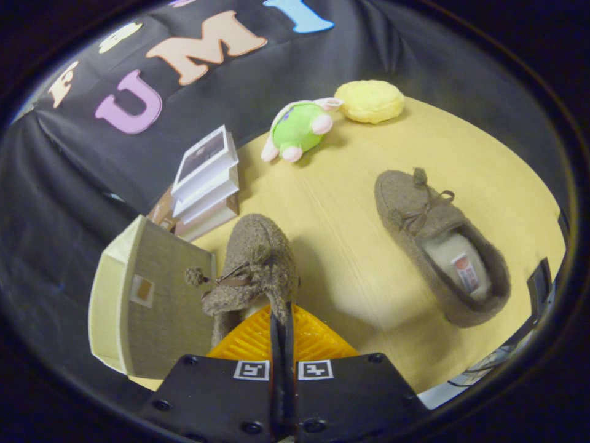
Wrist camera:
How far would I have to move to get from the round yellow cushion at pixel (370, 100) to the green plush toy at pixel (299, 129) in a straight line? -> About 19.3 cm
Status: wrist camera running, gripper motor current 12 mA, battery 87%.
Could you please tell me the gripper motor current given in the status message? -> 12 mA
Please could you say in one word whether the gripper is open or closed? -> Closed
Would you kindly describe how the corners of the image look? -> Dark, with black vignetting
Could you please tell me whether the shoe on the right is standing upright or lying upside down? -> Standing upright
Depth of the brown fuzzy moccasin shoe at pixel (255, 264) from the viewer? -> About 14.2 cm
